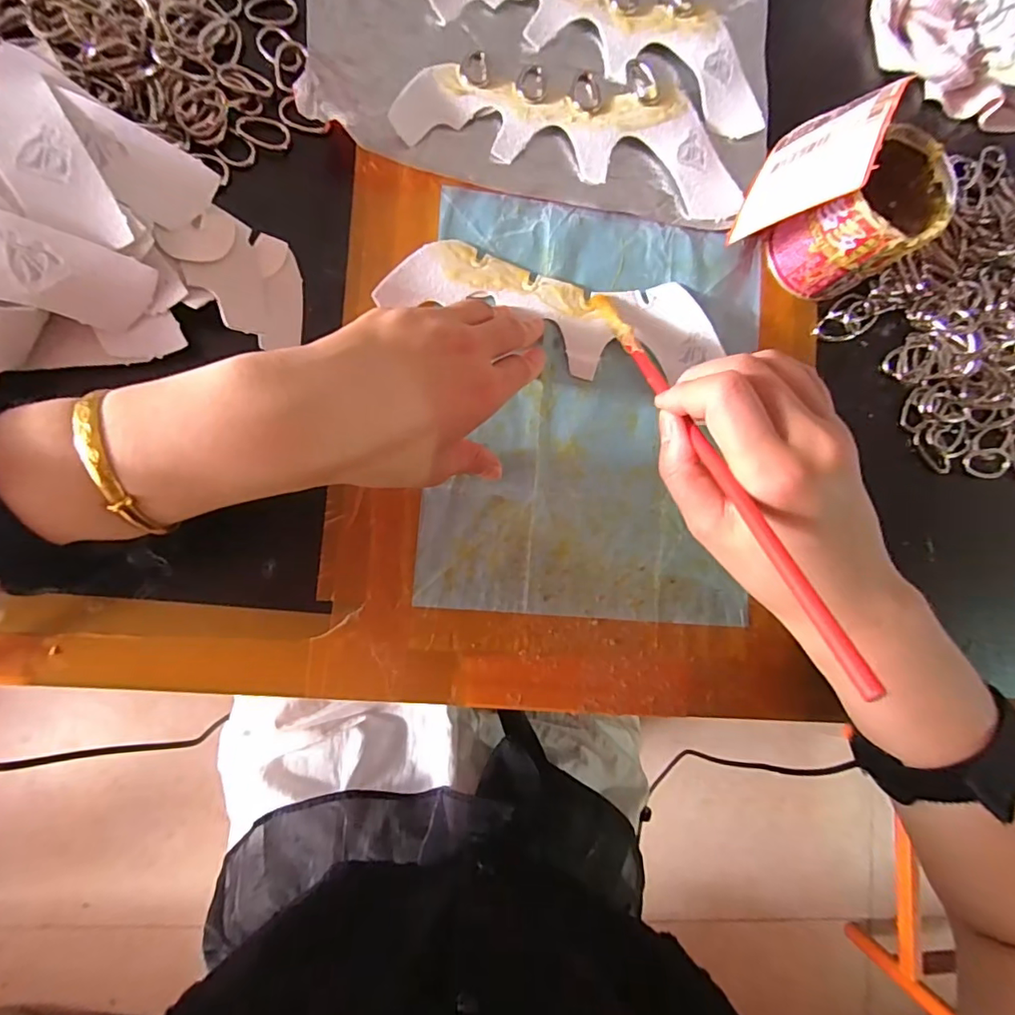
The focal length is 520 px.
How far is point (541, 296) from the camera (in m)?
0.293
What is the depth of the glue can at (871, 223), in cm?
30.8
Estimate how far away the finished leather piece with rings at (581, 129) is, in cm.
32.2
